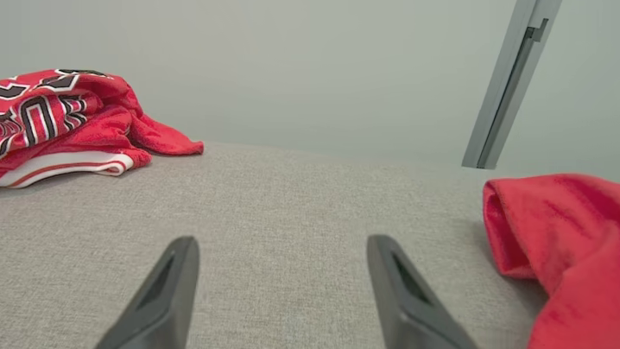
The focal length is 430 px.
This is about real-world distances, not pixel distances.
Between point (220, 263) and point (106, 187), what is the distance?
13.7 cm

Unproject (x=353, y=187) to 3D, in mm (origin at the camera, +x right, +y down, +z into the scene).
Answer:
(38, 11, 378)

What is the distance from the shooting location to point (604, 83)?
695 mm

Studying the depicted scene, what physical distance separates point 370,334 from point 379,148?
54.3cm

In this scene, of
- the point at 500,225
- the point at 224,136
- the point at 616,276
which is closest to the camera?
the point at 616,276

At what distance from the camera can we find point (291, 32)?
25.84 inches

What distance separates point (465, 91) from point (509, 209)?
1.529ft

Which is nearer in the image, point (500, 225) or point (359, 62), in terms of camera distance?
point (500, 225)

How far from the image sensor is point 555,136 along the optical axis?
2.431 ft

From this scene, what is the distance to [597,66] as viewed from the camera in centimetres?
68.2

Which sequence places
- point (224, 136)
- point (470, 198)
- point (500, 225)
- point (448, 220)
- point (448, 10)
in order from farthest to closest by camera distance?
point (224, 136)
point (448, 10)
point (470, 198)
point (448, 220)
point (500, 225)

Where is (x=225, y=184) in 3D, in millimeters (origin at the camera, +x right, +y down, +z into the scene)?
(-71, 9, 357)

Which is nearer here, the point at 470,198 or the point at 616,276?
the point at 616,276

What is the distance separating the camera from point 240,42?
66.3 centimetres

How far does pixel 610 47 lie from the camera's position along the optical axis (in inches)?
26.28

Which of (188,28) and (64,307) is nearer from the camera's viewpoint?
(64,307)

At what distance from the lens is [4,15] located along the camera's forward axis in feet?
2.109

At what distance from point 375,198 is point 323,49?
0.374 metres

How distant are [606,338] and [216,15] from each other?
61.6 cm

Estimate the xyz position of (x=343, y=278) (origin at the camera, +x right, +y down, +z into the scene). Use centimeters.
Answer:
(2.1, 6.5, 26.3)

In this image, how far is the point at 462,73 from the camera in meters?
0.684

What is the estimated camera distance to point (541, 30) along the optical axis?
660 mm

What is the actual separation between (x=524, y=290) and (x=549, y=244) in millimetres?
40
